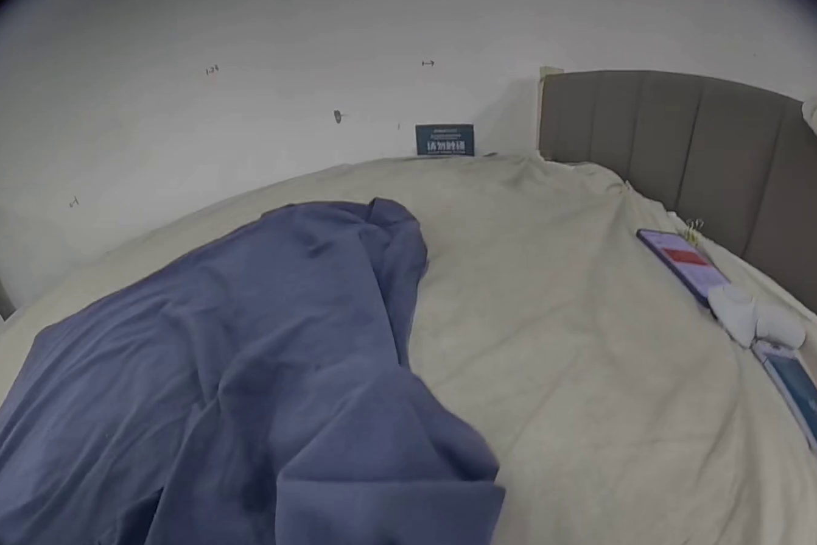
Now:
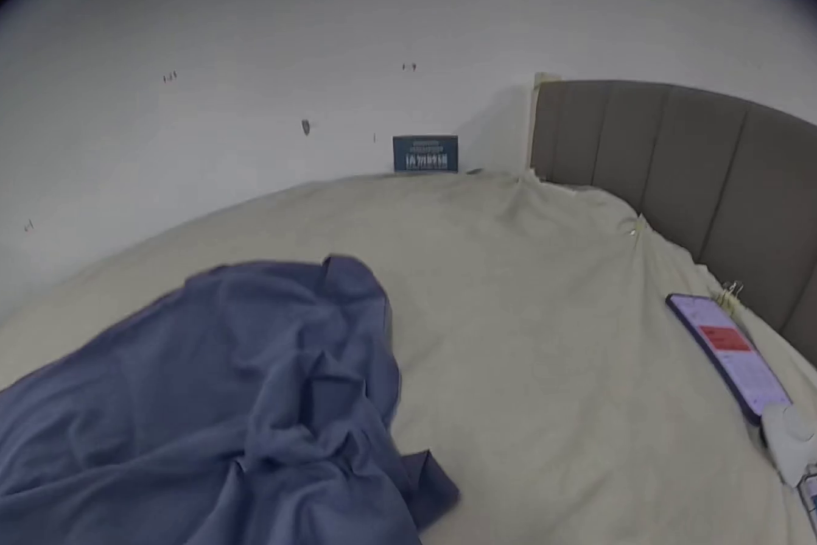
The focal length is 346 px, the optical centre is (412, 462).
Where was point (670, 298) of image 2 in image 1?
[640, 231]
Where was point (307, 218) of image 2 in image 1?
[347, 186]
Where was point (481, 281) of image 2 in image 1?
[487, 217]
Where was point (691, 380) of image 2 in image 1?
[648, 274]
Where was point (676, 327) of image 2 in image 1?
[642, 249]
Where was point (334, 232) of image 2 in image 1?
[371, 193]
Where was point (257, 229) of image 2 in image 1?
[305, 195]
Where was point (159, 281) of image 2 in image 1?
[224, 230]
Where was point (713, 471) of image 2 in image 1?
[662, 317]
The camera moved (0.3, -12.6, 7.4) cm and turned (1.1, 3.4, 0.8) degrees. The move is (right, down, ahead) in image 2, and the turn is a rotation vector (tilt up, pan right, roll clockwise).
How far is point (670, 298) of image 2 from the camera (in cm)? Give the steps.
Same point in image 1: (640, 231)
Lens distortion: too large to triangulate
Depth ≈ 26.6 cm
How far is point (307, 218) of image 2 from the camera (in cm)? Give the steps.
Same point in image 1: (347, 186)
Lens distortion: too large to triangulate
Depth ≈ 43.6 cm
